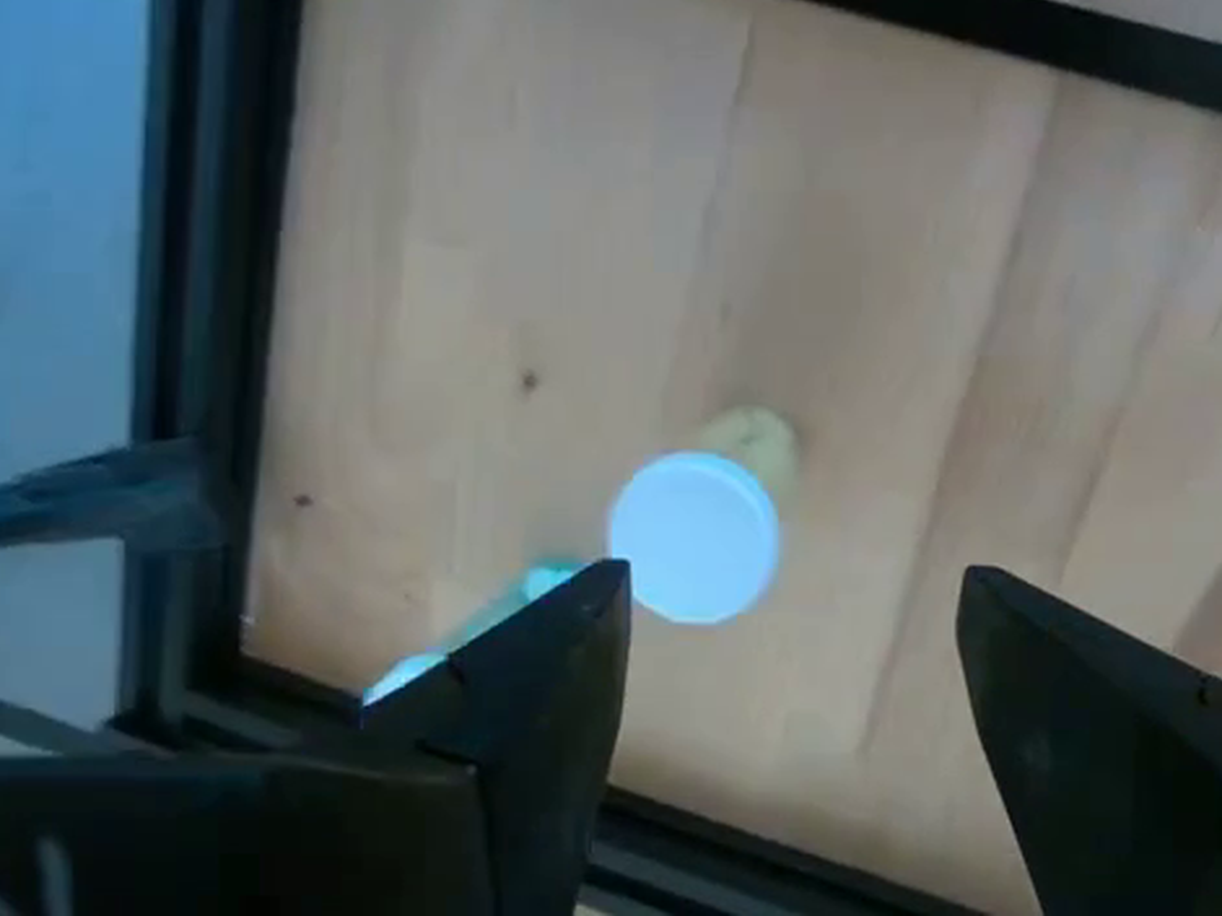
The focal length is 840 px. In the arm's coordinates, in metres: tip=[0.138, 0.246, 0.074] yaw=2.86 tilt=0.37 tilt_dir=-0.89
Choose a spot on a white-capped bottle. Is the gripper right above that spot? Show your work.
White-capped bottle: at (696, 533)
Where the gripper would land: (878, 500)
Gap right in the picture ≈ -0.017 m
Gap up in the picture ≈ 0.007 m (measured in the arm's xy plane; from this camera angle, the point appears below the landing spot)
Picture right, in the arm's axes = (cos(yaw), sin(yaw)) = (cos(2.86), sin(2.86)) = (-0.961, 0.278)
Picture up, in the arm's axes = (-sin(yaw), cos(yaw)) = (-0.278, -0.961)
Move = gap right * picture right + gap up * picture up = -0.017 * (-0.961, 0.278) + 0.007 * (-0.278, -0.961) = (0.014, -0.011) m
Goal = tip + move = (0.138, 0.246) + (0.014, -0.011) = (0.152, 0.235) m
Length of the move = sqrt(0.014^2 + (-0.011)^2) = 0.018 m
Lined up (within 0.02 m)? 0.018 < 0.02, so yes
